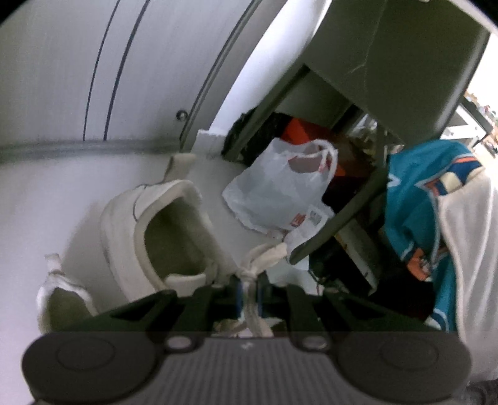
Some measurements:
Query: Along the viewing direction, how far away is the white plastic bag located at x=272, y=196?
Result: 492 millimetres
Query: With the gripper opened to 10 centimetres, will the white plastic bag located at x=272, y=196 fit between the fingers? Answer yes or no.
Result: No
